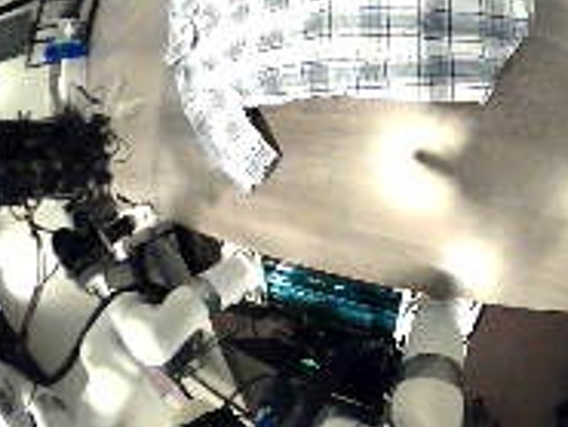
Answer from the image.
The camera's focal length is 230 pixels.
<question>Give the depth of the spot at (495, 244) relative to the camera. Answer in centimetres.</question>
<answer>19.2</answer>
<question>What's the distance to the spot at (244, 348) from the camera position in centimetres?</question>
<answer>48.3</answer>
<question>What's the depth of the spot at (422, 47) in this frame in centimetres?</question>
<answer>17.0</answer>
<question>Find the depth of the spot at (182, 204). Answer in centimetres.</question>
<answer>51.0</answer>
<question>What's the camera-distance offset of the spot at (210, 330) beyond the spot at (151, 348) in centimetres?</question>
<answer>219.2</answer>
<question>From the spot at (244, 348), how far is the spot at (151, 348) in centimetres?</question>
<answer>21.0</answer>
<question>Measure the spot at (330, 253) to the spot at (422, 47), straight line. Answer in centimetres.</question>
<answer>28.0</answer>
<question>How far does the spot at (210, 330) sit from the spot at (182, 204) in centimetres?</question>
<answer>254.5</answer>
